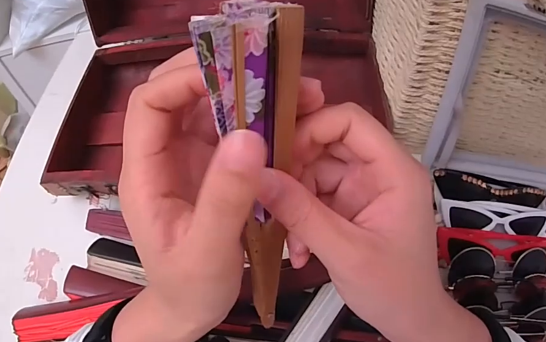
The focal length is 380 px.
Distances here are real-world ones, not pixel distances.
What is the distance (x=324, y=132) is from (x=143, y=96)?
0.257ft

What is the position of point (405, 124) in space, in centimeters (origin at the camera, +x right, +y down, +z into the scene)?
(14.1, -5.1, 38.3)

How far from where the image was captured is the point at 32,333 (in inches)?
11.61

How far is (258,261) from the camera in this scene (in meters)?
0.203

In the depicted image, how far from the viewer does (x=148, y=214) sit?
0.458ft

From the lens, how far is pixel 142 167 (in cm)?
13.8

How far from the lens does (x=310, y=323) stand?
0.913 ft

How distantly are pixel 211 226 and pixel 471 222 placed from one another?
324mm

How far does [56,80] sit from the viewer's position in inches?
21.12

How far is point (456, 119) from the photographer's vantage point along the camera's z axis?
32.0 centimetres

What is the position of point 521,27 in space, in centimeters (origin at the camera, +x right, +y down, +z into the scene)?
(21.1, -12.8, 25.2)

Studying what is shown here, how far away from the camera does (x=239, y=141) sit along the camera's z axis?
0.123 metres

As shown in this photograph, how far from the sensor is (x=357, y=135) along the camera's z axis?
163 millimetres

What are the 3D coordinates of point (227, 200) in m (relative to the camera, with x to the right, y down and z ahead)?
(-0.015, 0.010, 0.127)
